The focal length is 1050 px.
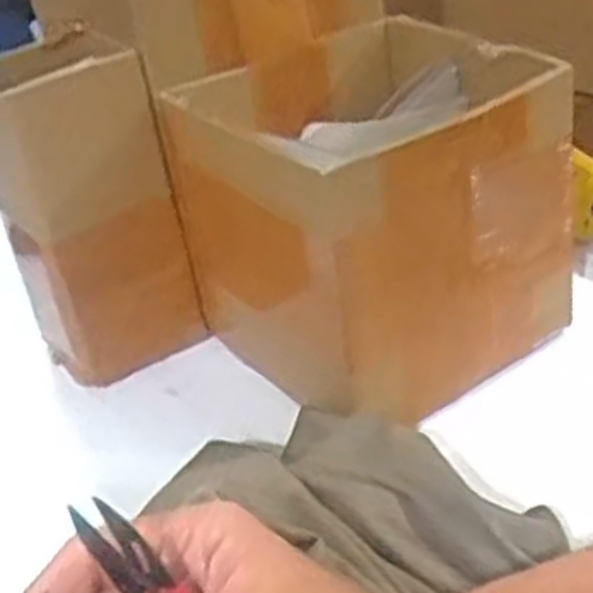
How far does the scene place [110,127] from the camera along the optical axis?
553 millimetres

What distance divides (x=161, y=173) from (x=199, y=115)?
66mm

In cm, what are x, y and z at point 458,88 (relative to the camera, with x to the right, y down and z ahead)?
(8.8, -11.3, 57.4)

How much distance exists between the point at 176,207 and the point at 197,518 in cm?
25.5

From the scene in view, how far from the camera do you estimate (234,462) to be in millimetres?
483

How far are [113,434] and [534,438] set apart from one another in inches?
8.87

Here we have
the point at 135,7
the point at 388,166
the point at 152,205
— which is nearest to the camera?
the point at 388,166

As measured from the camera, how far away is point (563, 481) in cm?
48.7

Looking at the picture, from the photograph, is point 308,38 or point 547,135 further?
point 308,38

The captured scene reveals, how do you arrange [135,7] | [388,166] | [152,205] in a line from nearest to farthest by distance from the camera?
1. [388,166]
2. [135,7]
3. [152,205]

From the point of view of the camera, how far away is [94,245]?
572mm

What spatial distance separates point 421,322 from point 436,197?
2.67 inches

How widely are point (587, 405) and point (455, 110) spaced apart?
17.9 cm

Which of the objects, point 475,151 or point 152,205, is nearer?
point 475,151

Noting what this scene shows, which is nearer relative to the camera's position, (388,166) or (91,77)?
(388,166)

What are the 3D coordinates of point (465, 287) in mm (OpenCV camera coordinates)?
(87, -4, 536)

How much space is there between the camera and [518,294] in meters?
0.554

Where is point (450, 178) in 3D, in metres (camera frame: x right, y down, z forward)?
(0.073, -0.055, 0.496)

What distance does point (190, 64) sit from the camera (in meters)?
0.553

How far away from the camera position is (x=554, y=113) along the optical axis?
50.7cm

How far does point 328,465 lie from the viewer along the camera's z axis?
491 millimetres

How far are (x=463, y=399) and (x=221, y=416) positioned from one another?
131mm

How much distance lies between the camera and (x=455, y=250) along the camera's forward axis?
0.521m
